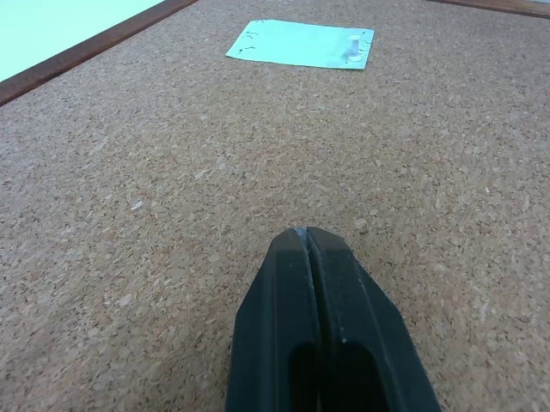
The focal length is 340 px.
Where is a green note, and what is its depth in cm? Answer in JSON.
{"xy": [301, 44], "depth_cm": 18.9}
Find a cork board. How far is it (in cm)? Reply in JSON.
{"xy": [172, 172], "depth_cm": 12.9}
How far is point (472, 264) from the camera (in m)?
0.10
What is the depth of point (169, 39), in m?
0.20
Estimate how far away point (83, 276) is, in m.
0.10
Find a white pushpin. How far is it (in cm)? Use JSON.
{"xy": [354, 51], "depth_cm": 18.1}
